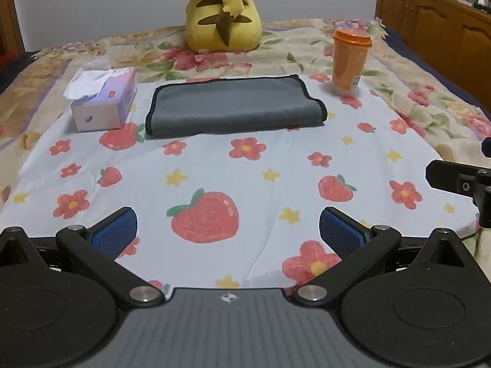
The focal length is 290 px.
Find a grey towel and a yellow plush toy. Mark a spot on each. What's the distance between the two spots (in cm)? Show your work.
Grey towel: pixel (239, 104), depth: about 49.4 cm
Yellow plush toy: pixel (224, 21), depth: about 72.9 cm
Offset in the image plane: about 26.8 cm
Depth offset = 72.9 - 49.4 = 23.5 cm
Distance = sqrt(offset in the image plane^2 + depth offset^2) = sqrt(26.8^2 + 23.5^2) = 35.6 cm
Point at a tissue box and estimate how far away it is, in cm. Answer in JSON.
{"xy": [103, 111], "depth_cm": 44.3}
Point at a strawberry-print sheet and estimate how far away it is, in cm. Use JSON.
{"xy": [228, 209], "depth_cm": 32.5}
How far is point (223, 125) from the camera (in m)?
0.45
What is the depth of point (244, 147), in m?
0.42
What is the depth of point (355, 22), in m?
1.07
